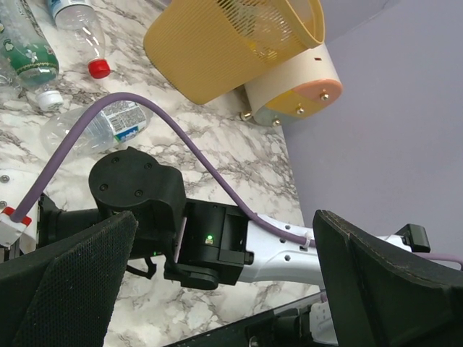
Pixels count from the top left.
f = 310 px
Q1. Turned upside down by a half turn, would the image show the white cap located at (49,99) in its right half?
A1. Yes.

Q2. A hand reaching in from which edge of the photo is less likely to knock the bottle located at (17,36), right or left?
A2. Right.

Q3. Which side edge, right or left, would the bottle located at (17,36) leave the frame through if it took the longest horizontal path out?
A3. Right.

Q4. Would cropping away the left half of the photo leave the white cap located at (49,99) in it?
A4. No.

